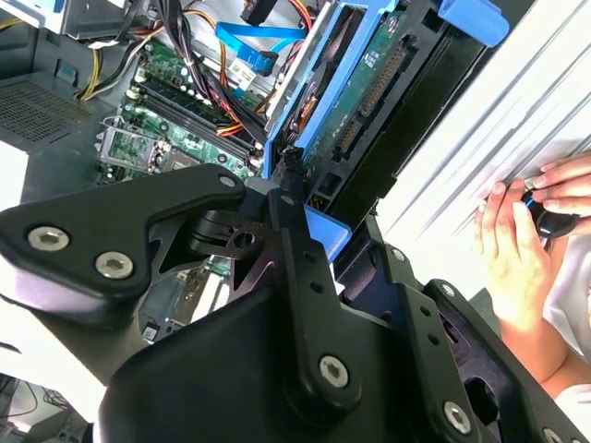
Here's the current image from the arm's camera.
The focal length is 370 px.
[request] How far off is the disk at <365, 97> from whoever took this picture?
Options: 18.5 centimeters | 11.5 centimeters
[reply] 11.5 centimeters
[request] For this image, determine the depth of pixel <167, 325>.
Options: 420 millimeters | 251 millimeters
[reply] 420 millimeters
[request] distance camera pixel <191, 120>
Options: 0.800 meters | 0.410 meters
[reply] 0.410 meters
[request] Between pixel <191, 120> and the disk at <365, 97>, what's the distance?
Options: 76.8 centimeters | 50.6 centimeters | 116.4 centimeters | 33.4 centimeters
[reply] 33.4 centimeters
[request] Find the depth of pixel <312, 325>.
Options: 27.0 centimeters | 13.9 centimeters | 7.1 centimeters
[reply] 7.1 centimeters
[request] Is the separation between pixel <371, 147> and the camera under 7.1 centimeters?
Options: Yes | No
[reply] No
